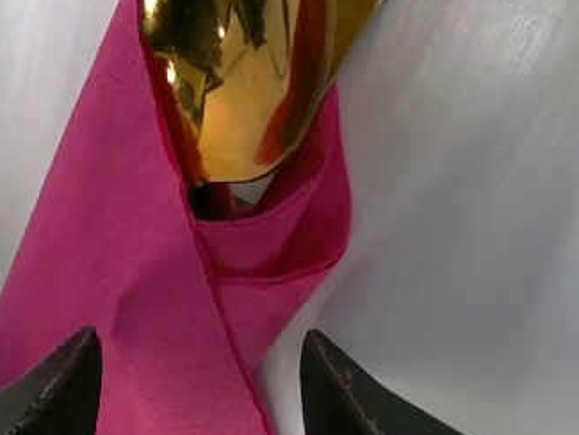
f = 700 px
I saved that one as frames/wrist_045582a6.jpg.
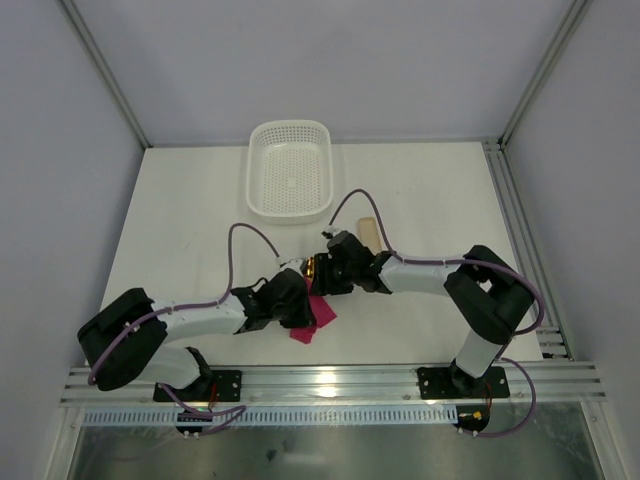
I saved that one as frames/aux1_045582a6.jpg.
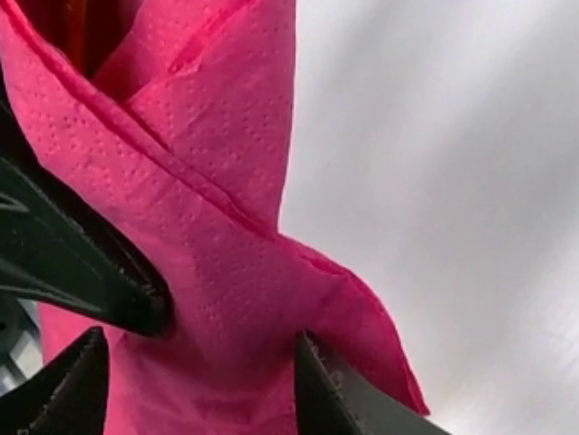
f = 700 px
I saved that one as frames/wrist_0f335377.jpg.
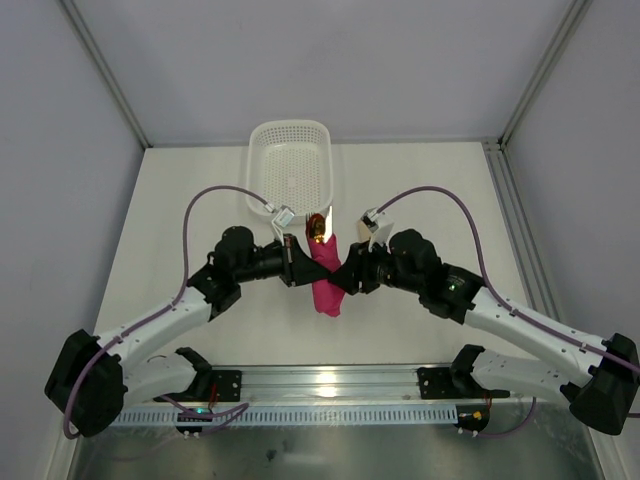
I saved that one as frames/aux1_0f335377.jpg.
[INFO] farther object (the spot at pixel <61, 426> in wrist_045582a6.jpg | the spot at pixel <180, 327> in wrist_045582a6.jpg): The spot at pixel <180, 327> in wrist_045582a6.jpg.
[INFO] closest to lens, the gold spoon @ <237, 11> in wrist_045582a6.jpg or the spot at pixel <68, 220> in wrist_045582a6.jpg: The gold spoon @ <237, 11> in wrist_045582a6.jpg.
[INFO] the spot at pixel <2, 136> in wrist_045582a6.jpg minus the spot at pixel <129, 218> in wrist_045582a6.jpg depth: 2.8 cm.
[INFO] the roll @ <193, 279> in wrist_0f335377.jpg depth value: 13.0 cm.
